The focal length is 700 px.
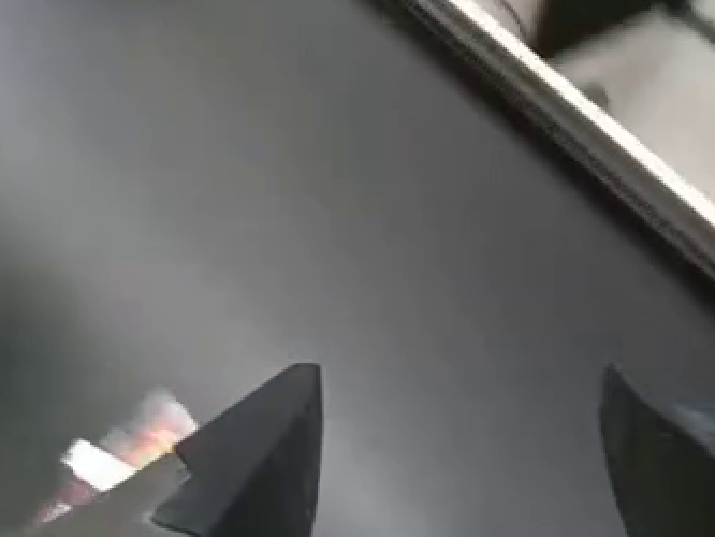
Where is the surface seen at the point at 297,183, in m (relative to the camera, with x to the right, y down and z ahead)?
(-0.032, -0.045, 0.377)

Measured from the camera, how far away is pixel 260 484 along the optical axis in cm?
7.4

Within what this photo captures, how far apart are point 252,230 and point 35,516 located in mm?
160

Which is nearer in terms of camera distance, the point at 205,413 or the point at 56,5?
the point at 205,413

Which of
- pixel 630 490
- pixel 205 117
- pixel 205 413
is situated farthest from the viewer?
pixel 205 117

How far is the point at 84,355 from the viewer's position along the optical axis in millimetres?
322

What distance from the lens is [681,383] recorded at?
0.33 metres

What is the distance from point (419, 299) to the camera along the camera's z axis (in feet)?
1.14

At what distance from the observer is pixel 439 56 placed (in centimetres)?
43.5

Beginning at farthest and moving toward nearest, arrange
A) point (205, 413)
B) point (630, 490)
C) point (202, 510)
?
point (205, 413)
point (630, 490)
point (202, 510)

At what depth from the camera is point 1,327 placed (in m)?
0.33

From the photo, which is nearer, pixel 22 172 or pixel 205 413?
pixel 205 413

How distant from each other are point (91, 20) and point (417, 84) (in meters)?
0.20

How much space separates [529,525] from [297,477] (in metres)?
0.24

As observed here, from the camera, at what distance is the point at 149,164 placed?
1.239ft

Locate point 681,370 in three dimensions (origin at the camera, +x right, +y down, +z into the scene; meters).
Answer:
(0.159, 0.050, 0.335)

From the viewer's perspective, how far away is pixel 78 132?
15.20 inches

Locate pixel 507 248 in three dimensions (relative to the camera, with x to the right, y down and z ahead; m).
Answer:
(0.079, -0.011, 0.365)

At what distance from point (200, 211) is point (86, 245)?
57mm

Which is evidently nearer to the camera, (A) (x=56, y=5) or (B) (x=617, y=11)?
(A) (x=56, y=5)

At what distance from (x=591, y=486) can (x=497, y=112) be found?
0.22 m

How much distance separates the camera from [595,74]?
63.60 inches

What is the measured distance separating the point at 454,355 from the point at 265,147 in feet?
0.51
